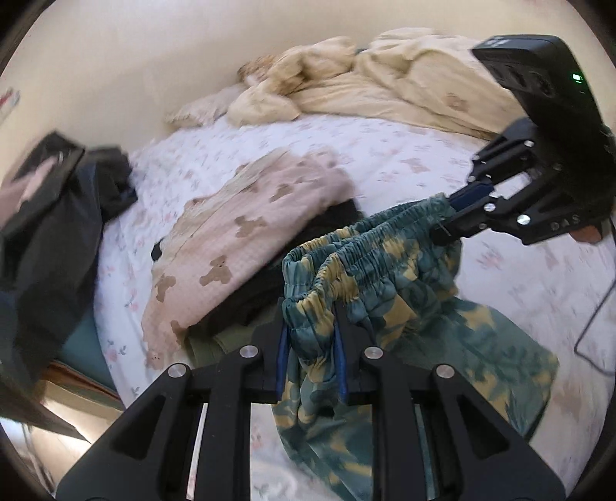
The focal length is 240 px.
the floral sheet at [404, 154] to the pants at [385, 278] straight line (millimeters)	473
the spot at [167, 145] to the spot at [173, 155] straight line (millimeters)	192
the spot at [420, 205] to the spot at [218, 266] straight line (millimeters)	222
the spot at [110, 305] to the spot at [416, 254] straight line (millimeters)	454
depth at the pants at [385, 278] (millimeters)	139
